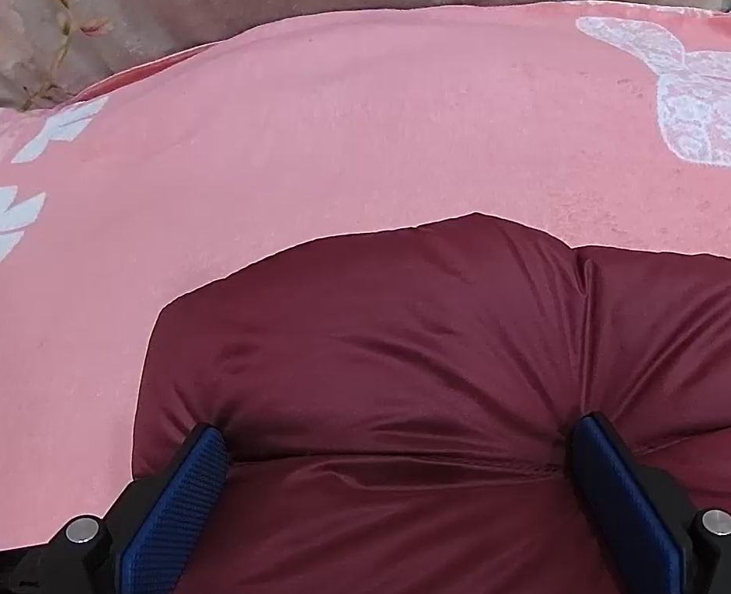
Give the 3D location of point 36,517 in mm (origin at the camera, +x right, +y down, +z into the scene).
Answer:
(-139, 90, 151)

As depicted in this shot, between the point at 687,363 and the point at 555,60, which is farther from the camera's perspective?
the point at 555,60

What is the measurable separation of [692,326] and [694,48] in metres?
0.41

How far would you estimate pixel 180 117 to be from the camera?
356 mm

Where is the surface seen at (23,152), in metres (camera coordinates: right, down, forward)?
(-0.352, -0.146, 0.384)

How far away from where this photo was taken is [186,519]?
3.56 inches

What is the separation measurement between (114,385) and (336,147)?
18.6cm

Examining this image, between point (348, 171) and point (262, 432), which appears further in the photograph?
point (348, 171)

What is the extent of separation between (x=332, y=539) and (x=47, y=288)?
26.5 centimetres

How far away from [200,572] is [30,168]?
0.43 m

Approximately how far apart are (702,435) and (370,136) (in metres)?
0.25

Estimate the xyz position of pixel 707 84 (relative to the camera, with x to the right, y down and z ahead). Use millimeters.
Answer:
(270, -174, 286)

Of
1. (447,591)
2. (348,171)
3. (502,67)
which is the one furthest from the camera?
(502,67)

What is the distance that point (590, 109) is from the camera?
0.27m

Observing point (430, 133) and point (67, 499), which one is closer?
point (67, 499)

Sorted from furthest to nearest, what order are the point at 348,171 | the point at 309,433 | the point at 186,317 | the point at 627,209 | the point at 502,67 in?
the point at 502,67
the point at 348,171
the point at 627,209
the point at 186,317
the point at 309,433

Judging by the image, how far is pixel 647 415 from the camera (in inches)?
4.13

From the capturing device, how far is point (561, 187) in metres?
0.23

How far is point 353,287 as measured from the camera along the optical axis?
0.411 ft

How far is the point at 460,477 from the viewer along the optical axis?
10.5cm

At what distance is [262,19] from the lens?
43.4 cm

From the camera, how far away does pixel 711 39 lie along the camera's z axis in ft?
1.15

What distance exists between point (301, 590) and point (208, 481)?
3.3 cm
